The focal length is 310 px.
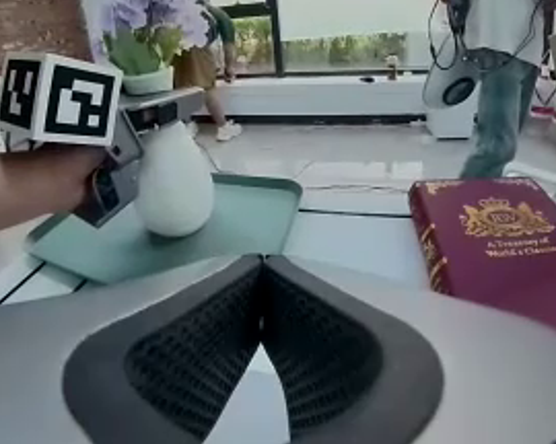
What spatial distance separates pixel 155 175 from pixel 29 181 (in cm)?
13.8

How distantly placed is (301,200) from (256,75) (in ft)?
8.992

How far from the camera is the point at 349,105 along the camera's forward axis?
2.479 meters

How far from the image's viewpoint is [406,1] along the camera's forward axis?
211.1cm

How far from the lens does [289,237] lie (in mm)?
392

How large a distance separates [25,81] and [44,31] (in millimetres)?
3199

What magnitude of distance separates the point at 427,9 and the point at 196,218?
2.867 meters

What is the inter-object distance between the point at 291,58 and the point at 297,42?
0.566 ft

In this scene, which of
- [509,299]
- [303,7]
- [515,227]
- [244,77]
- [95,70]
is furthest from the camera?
[244,77]

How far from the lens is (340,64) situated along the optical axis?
2601mm

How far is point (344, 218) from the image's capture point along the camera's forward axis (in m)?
0.409

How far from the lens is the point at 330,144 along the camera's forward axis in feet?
7.682

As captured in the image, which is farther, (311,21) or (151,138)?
(311,21)

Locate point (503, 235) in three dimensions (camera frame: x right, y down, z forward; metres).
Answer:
(0.222, 0.027, 0.284)

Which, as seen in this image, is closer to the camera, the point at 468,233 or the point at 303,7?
the point at 468,233

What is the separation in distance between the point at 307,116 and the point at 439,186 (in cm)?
242.0

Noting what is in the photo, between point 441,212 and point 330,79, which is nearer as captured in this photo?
point 441,212

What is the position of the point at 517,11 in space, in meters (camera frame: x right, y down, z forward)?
(0.906, -0.688, 0.793)

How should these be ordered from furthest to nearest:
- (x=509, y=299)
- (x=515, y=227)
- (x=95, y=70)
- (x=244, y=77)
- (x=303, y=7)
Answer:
(x=244, y=77) > (x=303, y=7) > (x=515, y=227) > (x=509, y=299) > (x=95, y=70)

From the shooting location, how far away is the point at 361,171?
1998mm

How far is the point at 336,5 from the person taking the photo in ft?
7.366

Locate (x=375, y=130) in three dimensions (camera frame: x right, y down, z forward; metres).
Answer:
(0.820, -0.723, 2.446)

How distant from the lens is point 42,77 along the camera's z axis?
17.1 centimetres
